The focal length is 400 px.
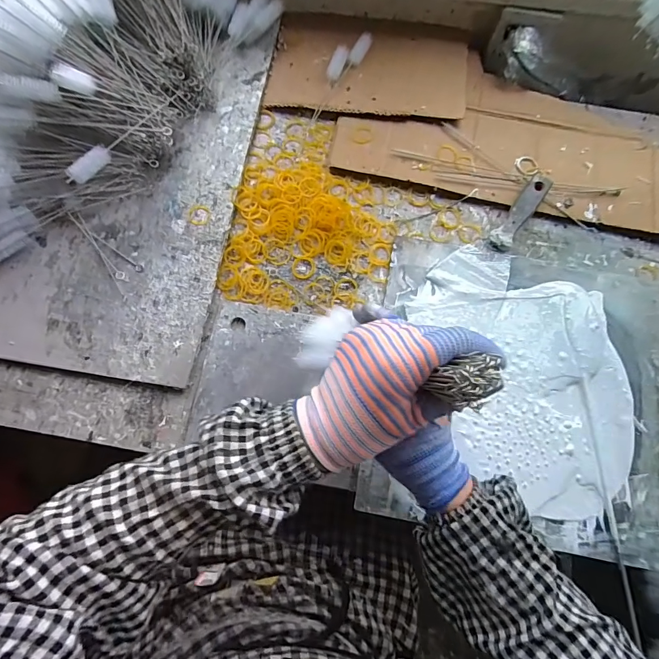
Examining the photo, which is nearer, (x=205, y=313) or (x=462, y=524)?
(x=462, y=524)

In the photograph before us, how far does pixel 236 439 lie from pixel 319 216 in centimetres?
33.5

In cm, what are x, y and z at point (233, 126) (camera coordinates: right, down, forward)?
(-13.3, -27.9, 54.9)

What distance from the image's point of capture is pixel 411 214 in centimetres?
53.7

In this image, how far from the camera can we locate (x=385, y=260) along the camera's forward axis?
1.696ft

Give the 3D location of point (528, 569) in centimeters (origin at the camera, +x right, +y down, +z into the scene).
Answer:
(15.4, 18.6, 30.8)

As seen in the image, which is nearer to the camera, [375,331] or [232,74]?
[375,331]

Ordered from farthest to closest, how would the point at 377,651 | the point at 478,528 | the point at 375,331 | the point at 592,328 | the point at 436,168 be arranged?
the point at 436,168, the point at 592,328, the point at 377,651, the point at 478,528, the point at 375,331

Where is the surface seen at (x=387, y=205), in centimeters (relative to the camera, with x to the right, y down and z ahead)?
(7.8, -16.7, 53.9)

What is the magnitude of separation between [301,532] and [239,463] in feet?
1.001

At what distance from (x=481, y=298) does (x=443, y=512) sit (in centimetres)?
27.5

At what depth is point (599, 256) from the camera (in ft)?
1.717

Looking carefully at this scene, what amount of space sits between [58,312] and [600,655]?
0.609m

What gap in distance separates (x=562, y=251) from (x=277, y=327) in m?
0.383

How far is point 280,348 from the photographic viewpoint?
477 millimetres

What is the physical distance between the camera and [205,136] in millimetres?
544

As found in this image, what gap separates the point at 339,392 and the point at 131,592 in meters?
0.190

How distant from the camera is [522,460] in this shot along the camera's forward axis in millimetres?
449

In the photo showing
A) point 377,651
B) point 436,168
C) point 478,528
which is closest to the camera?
point 478,528

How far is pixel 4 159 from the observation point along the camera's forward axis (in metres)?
0.449

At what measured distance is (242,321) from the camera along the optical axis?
0.488 m

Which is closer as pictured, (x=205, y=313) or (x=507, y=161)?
(x=205, y=313)

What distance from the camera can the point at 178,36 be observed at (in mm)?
505
